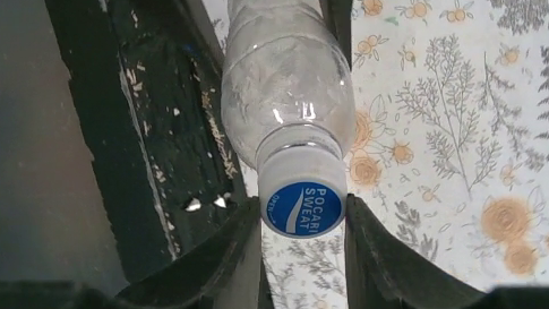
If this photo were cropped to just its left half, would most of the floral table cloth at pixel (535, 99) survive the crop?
no
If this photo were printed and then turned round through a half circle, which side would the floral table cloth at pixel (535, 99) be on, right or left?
left
